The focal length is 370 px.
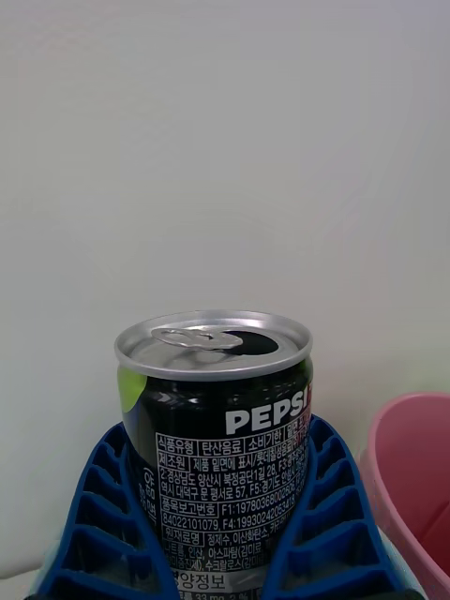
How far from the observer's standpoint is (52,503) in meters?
0.297

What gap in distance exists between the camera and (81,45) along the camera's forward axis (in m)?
0.206

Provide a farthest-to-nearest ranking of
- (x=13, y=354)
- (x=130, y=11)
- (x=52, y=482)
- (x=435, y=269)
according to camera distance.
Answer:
(x=435, y=269)
(x=52, y=482)
(x=13, y=354)
(x=130, y=11)

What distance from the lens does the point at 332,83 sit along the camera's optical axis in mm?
252

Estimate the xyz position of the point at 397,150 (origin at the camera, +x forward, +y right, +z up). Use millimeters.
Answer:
(282, 135, 117)

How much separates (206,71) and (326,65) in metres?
0.084

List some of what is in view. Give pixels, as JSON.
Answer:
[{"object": "can", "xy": [218, 441]}]

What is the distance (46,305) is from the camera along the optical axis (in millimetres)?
246

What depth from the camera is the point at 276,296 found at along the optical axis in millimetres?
292

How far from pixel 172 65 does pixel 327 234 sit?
0.158 metres

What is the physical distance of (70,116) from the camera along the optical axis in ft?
0.708

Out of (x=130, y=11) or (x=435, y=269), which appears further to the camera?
(x=435, y=269)

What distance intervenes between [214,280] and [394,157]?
0.170m

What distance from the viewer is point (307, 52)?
0.242 metres

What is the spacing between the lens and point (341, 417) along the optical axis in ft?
1.198

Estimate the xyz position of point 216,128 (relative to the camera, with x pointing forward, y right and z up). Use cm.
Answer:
(24.1, -0.5, 11.4)

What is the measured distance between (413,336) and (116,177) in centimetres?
30.5
